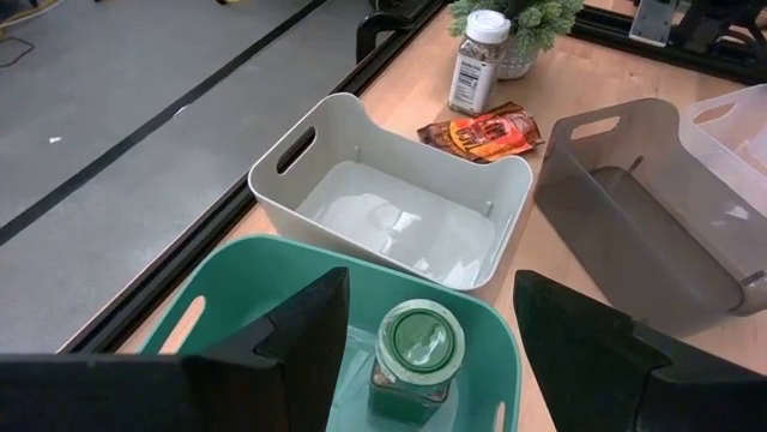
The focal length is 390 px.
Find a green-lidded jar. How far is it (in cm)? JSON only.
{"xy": [420, 343], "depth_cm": 19.4}
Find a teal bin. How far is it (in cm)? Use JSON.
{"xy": [261, 268], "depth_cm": 27.9}
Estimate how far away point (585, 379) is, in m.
0.072
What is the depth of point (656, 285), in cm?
27.8
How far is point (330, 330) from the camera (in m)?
0.083
